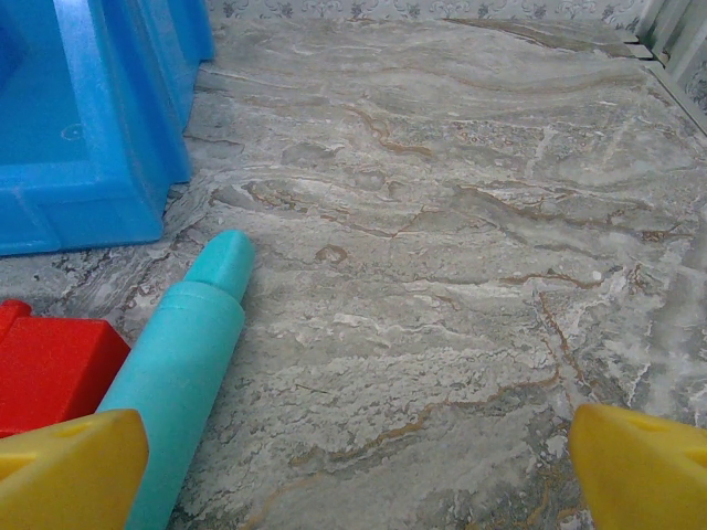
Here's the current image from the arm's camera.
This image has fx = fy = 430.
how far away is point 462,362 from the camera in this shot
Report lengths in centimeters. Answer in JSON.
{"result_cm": 17.2}
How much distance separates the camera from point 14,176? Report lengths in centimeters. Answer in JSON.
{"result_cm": 16.0}
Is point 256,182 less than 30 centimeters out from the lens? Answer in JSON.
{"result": true}
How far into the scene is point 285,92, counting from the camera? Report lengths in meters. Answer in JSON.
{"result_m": 0.296}
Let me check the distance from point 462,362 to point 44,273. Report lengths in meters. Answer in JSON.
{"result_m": 0.192}
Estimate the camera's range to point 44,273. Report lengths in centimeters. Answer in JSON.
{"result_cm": 19.8}
